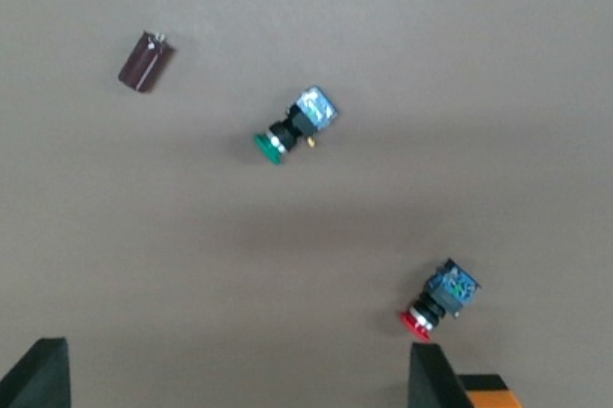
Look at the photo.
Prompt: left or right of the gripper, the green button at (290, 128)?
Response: right

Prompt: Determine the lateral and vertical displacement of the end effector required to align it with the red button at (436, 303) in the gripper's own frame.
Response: right by 16.3 cm, then down by 14.0 cm

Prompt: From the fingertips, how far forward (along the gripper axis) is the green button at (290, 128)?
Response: roughly 37.8 cm

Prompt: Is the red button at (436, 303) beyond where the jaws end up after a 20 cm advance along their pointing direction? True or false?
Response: true

